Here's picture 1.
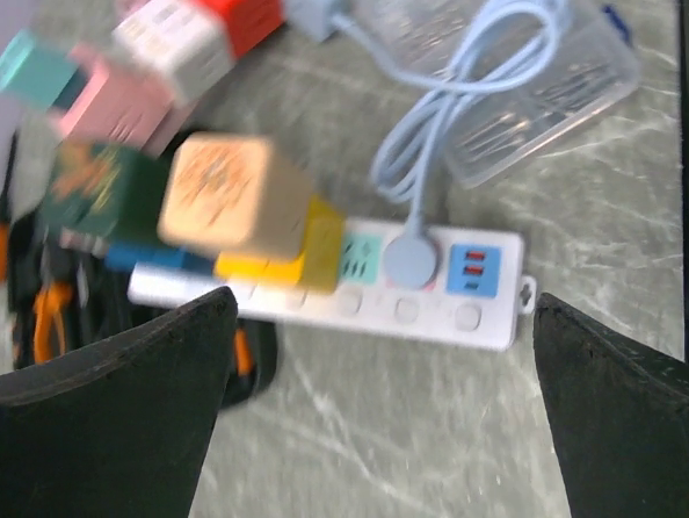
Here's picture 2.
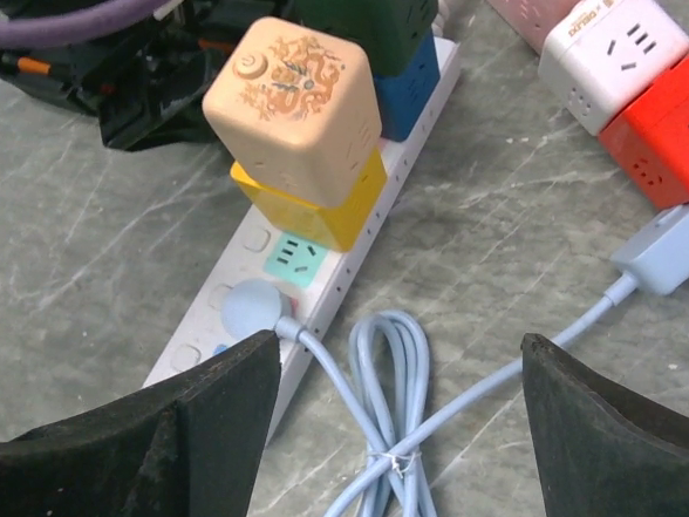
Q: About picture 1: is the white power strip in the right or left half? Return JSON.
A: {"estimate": "right"}
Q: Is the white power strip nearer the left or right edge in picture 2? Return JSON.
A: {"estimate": "left"}
